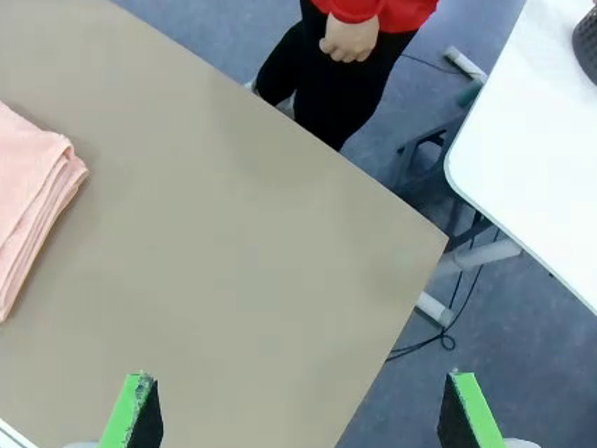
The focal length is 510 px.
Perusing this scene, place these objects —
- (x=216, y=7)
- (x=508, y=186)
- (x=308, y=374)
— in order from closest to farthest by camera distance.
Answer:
1. (x=308, y=374)
2. (x=508, y=186)
3. (x=216, y=7)

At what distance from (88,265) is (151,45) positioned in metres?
0.356

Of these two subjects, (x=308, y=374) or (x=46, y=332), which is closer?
(x=46, y=332)

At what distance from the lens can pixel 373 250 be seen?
75.9 cm

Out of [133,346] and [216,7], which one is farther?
[216,7]

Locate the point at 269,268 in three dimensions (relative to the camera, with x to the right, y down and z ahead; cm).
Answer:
(-4.0, 6.3, 71.1)

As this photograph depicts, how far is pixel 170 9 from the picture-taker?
1734mm

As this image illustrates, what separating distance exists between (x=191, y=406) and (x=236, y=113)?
0.430 m

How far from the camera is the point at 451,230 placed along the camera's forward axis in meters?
1.745

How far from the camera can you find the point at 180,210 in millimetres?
697

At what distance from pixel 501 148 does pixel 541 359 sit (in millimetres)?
1259

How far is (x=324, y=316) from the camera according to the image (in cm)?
71.6

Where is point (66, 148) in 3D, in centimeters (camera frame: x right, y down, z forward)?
(-30.4, -10.2, 61.3)

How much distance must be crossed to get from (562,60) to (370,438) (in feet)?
4.146

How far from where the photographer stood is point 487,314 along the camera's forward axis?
1760 millimetres

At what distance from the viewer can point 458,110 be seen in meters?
1.966

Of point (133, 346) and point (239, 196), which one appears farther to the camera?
point (239, 196)

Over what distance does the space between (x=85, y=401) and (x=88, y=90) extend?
450 millimetres

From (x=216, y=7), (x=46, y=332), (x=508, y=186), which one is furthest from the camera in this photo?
(x=216, y=7)

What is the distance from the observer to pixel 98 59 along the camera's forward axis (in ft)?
2.344

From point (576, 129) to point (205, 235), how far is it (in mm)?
799

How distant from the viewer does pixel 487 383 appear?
5.577ft

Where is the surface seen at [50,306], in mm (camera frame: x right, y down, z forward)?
(-333, 108, 620)
